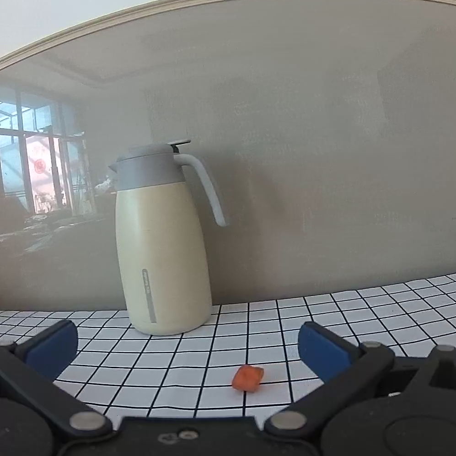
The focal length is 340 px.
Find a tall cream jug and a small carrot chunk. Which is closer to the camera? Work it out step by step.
Tall cream jug: pixel (160, 247), depth ~ 46.1 cm
Small carrot chunk: pixel (247, 379), depth ~ 31.5 cm
Comparison: 31.5 < 46.1
Closer to the camera: small carrot chunk
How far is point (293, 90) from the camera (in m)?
0.515
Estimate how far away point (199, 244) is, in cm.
49.2
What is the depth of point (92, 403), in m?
0.330
